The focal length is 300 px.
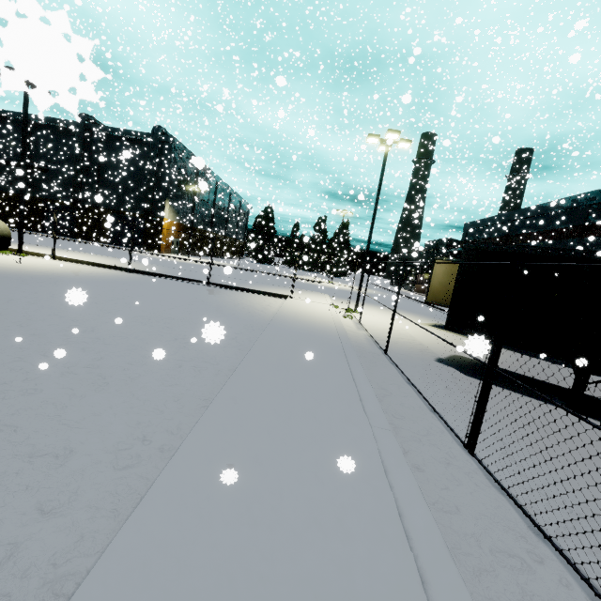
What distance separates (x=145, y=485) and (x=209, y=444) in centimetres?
77

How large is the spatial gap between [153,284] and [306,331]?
10.0 meters

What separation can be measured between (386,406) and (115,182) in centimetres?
4931

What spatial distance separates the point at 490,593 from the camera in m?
2.58

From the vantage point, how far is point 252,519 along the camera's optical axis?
2738 mm

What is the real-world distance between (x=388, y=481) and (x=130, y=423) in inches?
134

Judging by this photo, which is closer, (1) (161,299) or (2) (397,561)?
(2) (397,561)

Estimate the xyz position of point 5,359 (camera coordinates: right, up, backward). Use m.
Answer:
(-5.17, -1.03, -5.26)

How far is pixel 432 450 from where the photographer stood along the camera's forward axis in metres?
4.64

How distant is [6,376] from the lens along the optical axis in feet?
15.5

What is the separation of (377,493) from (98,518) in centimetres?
273

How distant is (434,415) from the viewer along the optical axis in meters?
5.87

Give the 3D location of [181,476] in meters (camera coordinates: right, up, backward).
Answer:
(-1.23, -1.82, -3.10)

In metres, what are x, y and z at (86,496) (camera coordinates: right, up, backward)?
(-2.04, -1.87, -2.87)

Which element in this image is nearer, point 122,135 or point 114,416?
point 114,416

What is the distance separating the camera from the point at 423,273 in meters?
52.4

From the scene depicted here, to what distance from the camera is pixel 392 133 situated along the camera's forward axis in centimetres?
1579

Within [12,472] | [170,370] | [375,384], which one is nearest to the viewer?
[12,472]

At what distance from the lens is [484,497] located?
149 inches

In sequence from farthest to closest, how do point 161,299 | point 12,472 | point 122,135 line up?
point 122,135, point 161,299, point 12,472

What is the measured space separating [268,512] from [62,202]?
5474 cm

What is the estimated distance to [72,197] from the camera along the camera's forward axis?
4075cm

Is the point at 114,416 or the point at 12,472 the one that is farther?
the point at 114,416
